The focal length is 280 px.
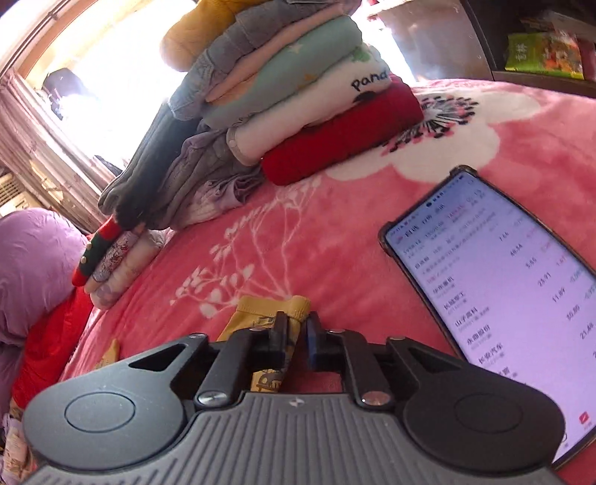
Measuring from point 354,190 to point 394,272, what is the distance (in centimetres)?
9.4

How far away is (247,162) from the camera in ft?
0.999

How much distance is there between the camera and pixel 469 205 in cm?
13.1

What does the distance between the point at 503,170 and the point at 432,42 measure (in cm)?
94.9

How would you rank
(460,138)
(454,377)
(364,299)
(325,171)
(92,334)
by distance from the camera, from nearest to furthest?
(454,377) → (364,299) → (460,138) → (325,171) → (92,334)

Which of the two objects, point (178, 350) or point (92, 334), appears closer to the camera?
point (178, 350)

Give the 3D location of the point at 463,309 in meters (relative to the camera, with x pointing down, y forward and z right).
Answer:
(0.026, 0.106, 0.076)

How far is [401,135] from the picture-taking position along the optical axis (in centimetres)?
23.7

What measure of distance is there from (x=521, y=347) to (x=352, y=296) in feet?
0.334

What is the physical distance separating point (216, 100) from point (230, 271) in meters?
0.171

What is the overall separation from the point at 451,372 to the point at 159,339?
274 mm

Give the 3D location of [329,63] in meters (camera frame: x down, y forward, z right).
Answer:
(-0.172, 0.210, 0.032)

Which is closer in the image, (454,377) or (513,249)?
(454,377)

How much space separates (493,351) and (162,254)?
443 millimetres

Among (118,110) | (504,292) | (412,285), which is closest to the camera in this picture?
(504,292)

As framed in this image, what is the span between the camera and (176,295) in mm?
294

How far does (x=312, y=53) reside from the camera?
20.2cm

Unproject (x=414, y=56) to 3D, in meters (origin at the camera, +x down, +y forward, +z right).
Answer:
(-0.782, 0.829, 0.481)

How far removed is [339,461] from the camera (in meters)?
0.041

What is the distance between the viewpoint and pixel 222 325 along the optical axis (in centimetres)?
21.3

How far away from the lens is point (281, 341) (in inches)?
3.65

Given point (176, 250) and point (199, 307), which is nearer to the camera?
point (199, 307)

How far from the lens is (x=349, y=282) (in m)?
0.170
